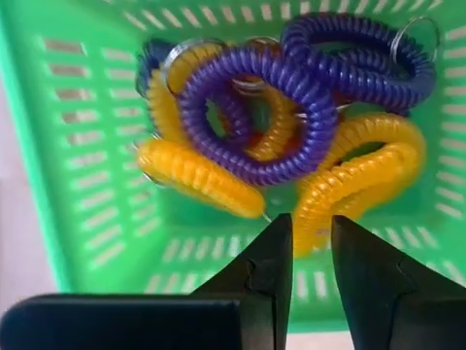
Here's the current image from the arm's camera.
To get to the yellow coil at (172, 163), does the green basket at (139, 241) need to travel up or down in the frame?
Up
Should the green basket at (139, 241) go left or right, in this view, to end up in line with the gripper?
Right
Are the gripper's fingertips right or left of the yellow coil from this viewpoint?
Right
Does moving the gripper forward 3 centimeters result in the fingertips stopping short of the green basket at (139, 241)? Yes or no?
No
